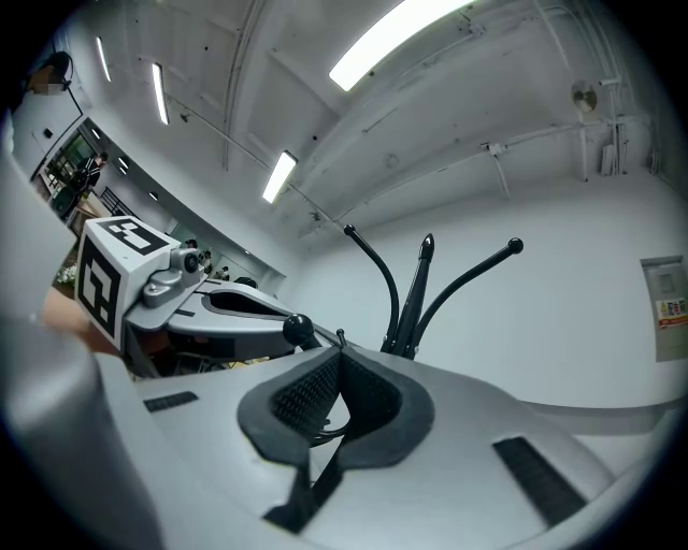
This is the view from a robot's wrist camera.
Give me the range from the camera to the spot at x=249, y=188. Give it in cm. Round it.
327
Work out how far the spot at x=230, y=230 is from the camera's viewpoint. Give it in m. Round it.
3.11
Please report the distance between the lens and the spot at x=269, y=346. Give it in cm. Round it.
11
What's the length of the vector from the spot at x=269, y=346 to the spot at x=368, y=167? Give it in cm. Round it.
218
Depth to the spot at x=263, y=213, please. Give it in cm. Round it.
348
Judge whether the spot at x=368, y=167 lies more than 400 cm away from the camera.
No
